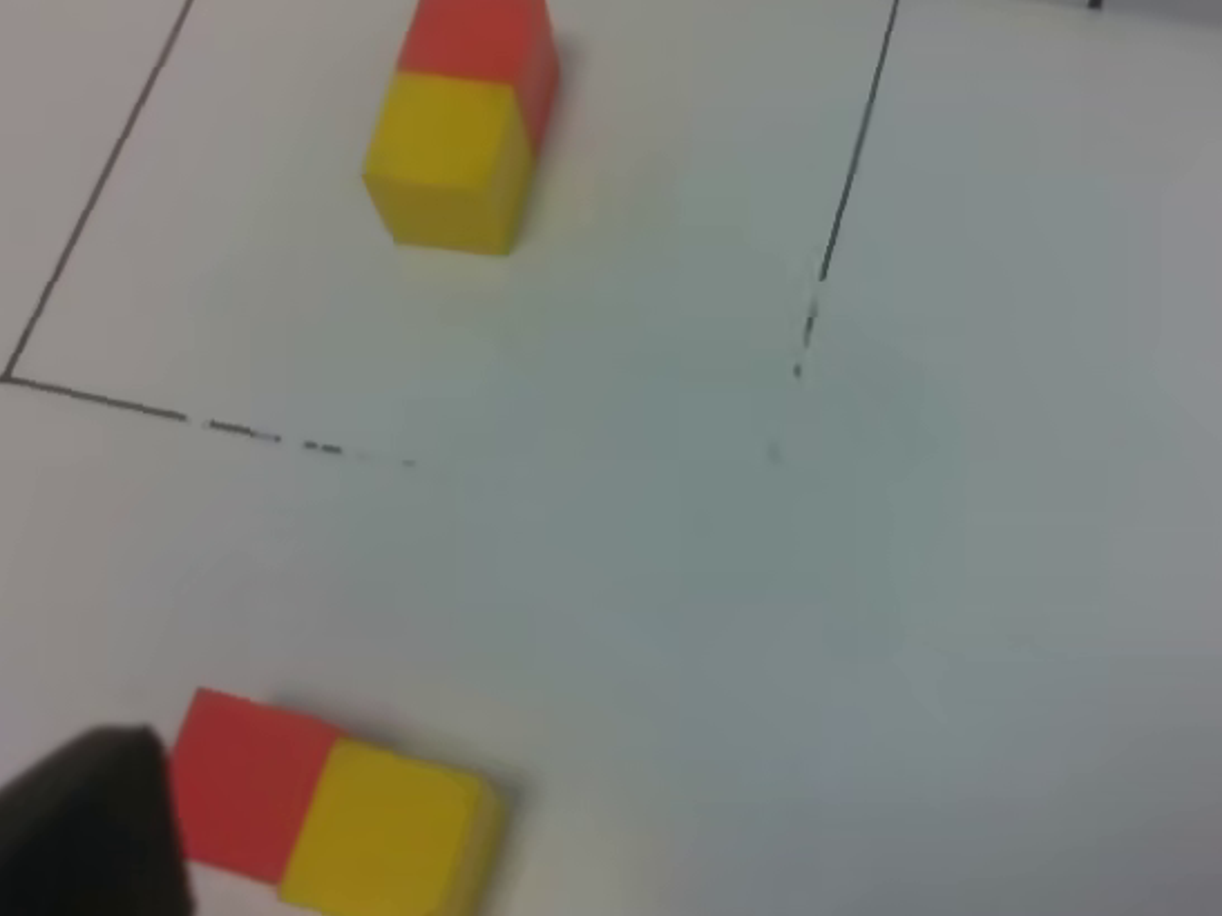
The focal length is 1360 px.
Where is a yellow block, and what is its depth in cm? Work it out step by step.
Location: (398, 843)
Endpoints: (309, 815), (487, 873)
Apparent size = sqrt((487 - 309)^2 + (873 - 815)^2) = 187 px
Physical size ≈ 5.2 cm
Depth = focal length * physical size / apparent size = 1360 * 5.2 / 187 = 37.8 cm
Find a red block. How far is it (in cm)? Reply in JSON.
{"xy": [244, 765], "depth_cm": 36.3}
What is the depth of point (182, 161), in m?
0.496
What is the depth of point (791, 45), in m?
0.522
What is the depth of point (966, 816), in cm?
39.5
